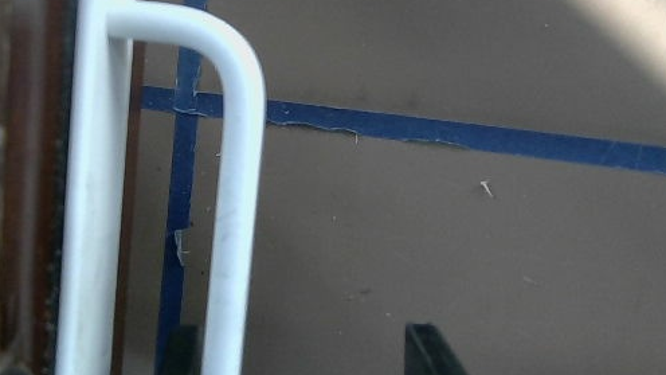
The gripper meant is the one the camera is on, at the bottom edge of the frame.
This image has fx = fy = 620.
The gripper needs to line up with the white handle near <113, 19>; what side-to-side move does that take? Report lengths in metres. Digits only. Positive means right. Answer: -0.038
